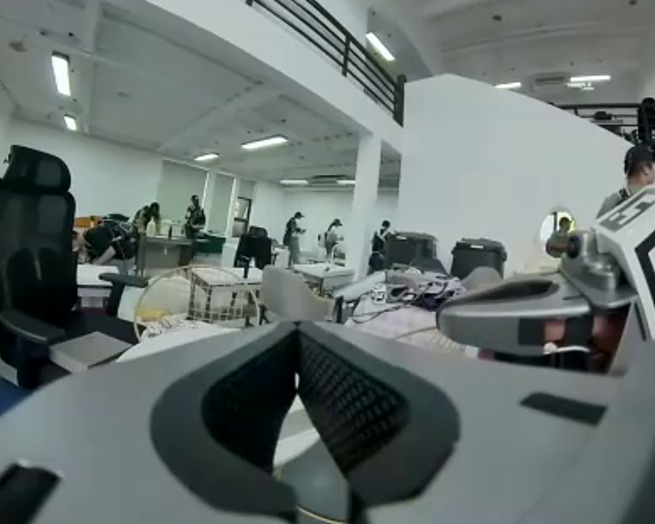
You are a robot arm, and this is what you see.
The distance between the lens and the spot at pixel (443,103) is 344 centimetres.
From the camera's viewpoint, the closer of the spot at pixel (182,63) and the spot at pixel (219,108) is the spot at pixel (182,63).
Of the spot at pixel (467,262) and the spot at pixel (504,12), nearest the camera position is the spot at pixel (467,262).
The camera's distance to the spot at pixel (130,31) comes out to 130 centimetres.
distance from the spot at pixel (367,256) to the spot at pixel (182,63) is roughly 333 centimetres
